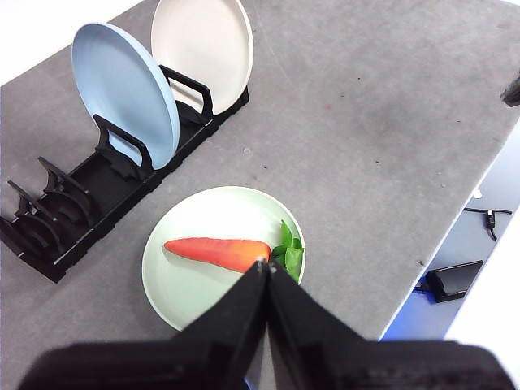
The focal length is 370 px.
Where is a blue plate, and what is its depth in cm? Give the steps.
Location: (123, 87)
Edge pixels: (73, 43), (178, 131)
Size in the image = √((178 - 73)² + (131 - 43)²) = 137 px
True size ≈ 19.2 cm
Depth = focal length × true size / size in the image = 370 × 19.2 / 137 = 51.9 cm
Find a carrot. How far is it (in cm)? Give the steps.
Location: (236, 255)
Edge pixels: (216, 264), (218, 239)
Size in the image = √((218 - 216)² + (264 - 239)²) = 25 px
True size ≈ 3.1 cm
Depth = focal length × true size / size in the image = 370 × 3.1 / 25 = 45.9 cm
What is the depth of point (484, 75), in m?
0.63
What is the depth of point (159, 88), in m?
0.46
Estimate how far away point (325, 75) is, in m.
0.66
